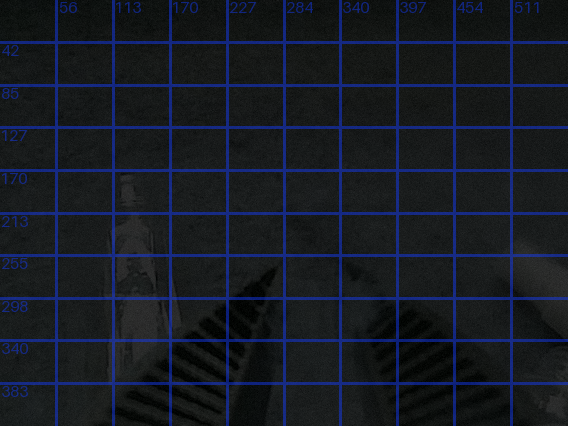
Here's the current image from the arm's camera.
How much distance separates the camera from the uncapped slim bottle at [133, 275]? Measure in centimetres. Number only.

22.8

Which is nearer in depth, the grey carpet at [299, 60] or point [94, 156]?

point [94, 156]

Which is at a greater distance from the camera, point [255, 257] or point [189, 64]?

point [189, 64]

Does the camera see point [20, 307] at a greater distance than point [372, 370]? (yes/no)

yes

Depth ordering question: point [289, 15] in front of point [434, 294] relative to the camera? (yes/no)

no

